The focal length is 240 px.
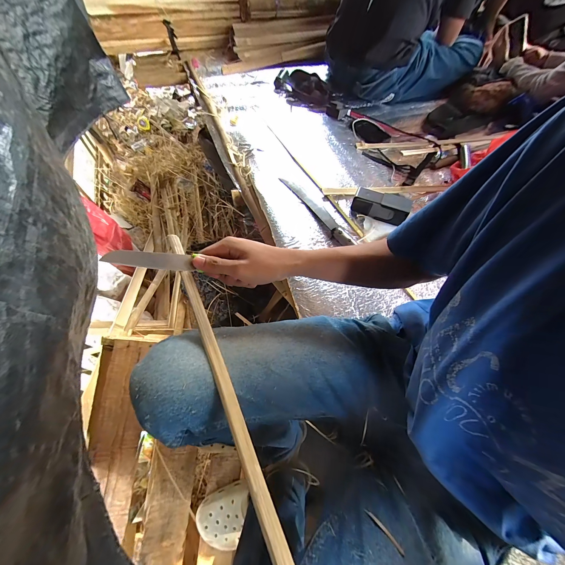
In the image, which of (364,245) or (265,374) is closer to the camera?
(265,374)

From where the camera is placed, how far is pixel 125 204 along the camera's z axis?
1.210m

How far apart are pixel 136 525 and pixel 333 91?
67.11 inches

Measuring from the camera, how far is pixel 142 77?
1132mm

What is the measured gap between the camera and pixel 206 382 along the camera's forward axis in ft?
0.788

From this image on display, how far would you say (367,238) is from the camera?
654 millimetres

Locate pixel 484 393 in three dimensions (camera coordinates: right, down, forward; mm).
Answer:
(195, 107, 229)

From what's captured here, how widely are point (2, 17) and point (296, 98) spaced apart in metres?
0.926

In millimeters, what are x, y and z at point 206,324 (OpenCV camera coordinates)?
(-84, 47, 264)

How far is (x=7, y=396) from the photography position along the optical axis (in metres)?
0.236

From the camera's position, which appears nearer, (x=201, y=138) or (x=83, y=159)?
(x=201, y=138)

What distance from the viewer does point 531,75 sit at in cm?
95.0

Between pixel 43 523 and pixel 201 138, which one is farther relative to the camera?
pixel 201 138

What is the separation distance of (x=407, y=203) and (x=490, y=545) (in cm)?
66.6

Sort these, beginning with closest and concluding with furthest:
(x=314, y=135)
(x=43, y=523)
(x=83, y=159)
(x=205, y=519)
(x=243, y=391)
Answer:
(x=243, y=391) → (x=43, y=523) → (x=205, y=519) → (x=314, y=135) → (x=83, y=159)

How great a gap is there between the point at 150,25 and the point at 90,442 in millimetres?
1701

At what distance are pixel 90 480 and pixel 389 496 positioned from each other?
1.705 feet

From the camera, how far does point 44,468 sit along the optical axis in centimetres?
28.1

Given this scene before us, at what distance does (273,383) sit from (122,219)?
125.5 cm

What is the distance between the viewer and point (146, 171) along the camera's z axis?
1.350 meters

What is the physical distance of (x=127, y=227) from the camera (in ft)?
3.776

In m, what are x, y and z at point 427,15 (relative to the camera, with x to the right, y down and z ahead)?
(0.661, -1.215, 1.084)

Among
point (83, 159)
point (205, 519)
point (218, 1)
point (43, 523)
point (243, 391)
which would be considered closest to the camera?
point (243, 391)
